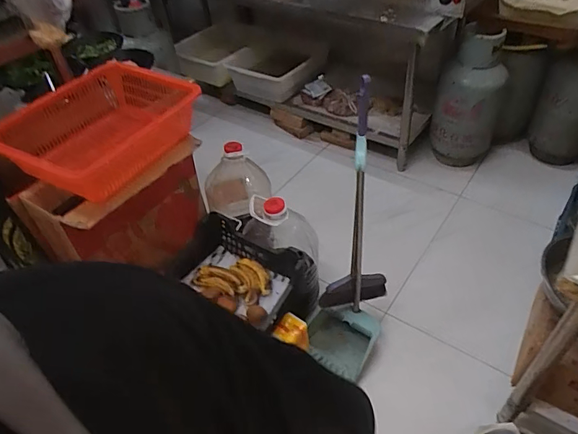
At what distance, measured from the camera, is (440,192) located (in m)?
2.102

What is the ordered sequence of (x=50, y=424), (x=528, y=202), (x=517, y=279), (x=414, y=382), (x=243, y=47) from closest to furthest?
1. (x=50, y=424)
2. (x=414, y=382)
3. (x=517, y=279)
4. (x=528, y=202)
5. (x=243, y=47)

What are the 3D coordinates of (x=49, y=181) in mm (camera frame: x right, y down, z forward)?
(-506, -75, 957)

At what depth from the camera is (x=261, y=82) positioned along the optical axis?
2356 mm

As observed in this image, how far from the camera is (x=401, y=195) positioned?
2.084m

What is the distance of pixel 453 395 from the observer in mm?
1421

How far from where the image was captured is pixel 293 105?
7.905 feet

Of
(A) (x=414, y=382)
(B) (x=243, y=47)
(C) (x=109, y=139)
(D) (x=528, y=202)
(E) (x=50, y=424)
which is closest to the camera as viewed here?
(E) (x=50, y=424)

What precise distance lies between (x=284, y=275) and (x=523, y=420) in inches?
35.46

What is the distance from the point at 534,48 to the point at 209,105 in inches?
66.42

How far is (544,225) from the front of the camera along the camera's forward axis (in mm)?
1750

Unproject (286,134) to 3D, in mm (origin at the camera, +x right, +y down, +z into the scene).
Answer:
(-11, -475, 2498)

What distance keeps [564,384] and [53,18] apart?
1.497 m

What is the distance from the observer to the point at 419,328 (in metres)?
1.631

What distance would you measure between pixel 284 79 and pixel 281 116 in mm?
208

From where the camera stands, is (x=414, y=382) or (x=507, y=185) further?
(x=507, y=185)

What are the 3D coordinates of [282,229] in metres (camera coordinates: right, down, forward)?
(-0.019, 0.044, 1.499)

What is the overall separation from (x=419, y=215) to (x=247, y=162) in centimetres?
84.9

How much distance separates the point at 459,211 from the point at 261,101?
123.1cm

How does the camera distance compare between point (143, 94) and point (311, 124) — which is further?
point (311, 124)

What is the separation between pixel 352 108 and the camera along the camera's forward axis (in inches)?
90.67

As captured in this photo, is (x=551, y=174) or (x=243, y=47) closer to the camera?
(x=551, y=174)

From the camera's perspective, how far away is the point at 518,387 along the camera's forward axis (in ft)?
3.954
